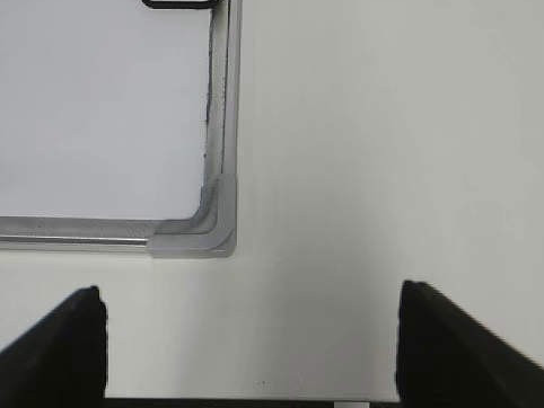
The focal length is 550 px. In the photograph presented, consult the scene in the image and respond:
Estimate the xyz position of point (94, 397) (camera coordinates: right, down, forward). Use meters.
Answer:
(-0.035, 0.038, 0.109)

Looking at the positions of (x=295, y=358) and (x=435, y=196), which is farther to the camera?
(x=435, y=196)

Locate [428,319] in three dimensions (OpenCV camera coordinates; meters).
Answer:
(0.029, 0.021, 0.103)

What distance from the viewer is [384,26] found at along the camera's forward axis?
37.0cm

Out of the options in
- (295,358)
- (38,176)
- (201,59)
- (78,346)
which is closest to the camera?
(78,346)

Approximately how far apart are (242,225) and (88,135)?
107 mm

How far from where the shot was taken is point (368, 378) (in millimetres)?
285

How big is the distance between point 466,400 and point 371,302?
213 millimetres

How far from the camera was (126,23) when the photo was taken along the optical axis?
1.178ft

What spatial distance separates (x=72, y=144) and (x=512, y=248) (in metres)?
0.26

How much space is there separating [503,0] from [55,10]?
29.8cm

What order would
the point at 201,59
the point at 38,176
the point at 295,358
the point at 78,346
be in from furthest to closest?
the point at 201,59 → the point at 38,176 → the point at 295,358 → the point at 78,346

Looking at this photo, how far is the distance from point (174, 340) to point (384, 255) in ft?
0.41

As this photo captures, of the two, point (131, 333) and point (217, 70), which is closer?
point (131, 333)

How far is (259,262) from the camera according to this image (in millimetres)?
307

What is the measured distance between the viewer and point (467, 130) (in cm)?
34.1

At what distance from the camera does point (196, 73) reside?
0.34m

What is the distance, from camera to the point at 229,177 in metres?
0.31

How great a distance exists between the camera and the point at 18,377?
0.267 feet

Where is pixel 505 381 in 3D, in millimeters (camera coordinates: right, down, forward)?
(34, 26, 82)

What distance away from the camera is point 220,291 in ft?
0.99

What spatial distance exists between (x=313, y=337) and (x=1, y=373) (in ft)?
0.73

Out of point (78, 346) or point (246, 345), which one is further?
point (246, 345)
